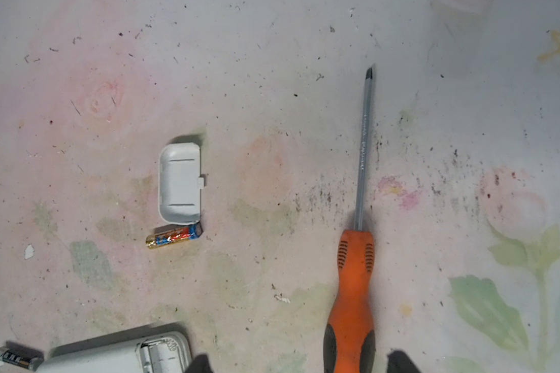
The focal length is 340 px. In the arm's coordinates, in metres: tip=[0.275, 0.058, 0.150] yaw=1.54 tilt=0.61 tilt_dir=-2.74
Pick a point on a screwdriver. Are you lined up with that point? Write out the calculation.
Screwdriver: pixel (349, 333)
Where the gripper would land if lowered vertically: (347, 281)
Gap right in the image ≈ 0.002 m
Gap up in the image ≈ -0.026 m
Image right, in the arm's axes = (cos(yaw), sin(yaw)) = (cos(1.54), sin(1.54)) = (0.031, 1.000)
Image up, in the arm's axes = (-sin(yaw), cos(yaw)) = (-1.000, 0.031)
Move = gap right × image right + gap up × image up = 0.002 × (0.031, 1.000) + (-0.026) × (-1.000, 0.031) = (0.026, 0.001) m
Goal = tip + move = (0.275, 0.058) + (0.026, 0.001) = (0.301, 0.059) m
Distance to move = √(0.026² + 0.001²) = 0.026 m
Lined up (within 0.02 m)? 0.026 ≥ 0.02, so no
